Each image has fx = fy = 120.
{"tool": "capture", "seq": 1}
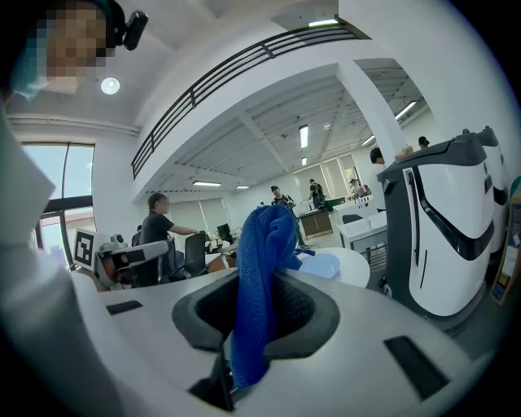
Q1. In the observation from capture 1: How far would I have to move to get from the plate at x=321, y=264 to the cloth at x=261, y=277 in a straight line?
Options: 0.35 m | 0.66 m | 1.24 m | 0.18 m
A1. 0.66 m

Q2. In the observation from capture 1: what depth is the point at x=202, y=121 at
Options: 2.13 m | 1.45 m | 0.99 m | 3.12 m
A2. 1.45 m

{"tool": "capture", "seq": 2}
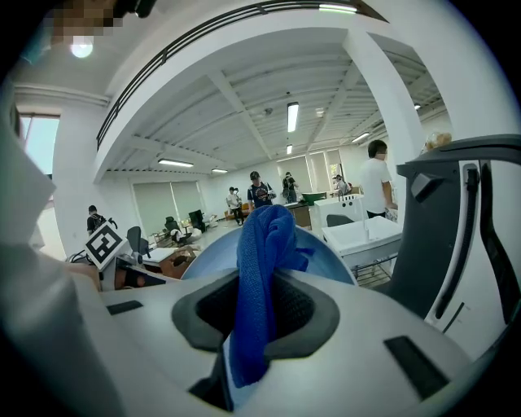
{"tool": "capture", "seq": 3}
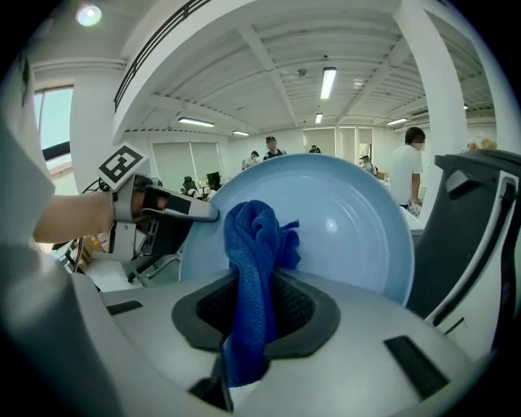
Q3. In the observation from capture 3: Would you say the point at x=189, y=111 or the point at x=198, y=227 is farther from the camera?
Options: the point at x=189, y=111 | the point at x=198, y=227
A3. the point at x=189, y=111

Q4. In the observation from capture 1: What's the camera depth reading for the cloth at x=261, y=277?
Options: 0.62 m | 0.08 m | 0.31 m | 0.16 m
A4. 0.08 m

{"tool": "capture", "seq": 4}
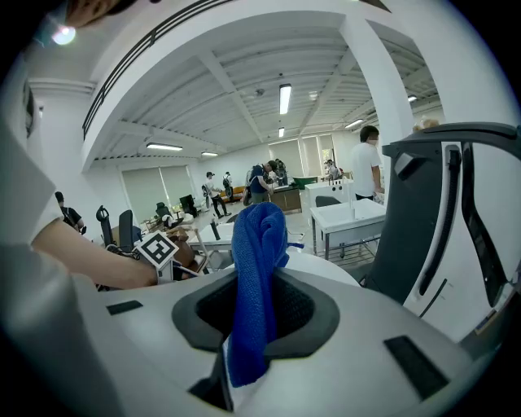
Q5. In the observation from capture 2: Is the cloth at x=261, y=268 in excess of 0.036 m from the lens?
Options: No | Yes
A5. Yes

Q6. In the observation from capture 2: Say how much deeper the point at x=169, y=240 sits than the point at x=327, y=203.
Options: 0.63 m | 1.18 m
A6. 0.63 m

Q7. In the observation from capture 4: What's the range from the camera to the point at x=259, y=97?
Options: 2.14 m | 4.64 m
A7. 2.14 m

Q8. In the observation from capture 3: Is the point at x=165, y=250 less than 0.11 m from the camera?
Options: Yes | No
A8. No

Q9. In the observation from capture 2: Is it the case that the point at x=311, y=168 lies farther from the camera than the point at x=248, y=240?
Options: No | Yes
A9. Yes

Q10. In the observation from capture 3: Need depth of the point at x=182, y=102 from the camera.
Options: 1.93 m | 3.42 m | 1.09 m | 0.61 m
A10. 1.93 m

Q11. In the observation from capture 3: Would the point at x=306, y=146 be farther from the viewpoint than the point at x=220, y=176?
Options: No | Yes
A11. No

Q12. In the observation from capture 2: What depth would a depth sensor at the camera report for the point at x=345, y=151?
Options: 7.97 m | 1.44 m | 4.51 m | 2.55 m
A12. 4.51 m

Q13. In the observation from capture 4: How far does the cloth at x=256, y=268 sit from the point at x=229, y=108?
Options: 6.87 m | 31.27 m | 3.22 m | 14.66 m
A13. 3.22 m

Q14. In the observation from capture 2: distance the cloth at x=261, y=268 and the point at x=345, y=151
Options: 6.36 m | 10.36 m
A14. 6.36 m

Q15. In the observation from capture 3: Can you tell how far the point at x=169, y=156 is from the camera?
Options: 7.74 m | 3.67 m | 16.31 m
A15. 3.67 m

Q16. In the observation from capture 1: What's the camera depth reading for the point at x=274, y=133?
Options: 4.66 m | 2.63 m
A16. 2.63 m

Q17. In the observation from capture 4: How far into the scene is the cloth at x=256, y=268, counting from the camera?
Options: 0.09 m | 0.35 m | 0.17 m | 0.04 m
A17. 0.09 m

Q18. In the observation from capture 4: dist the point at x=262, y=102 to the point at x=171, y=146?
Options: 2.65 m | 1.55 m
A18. 2.65 m

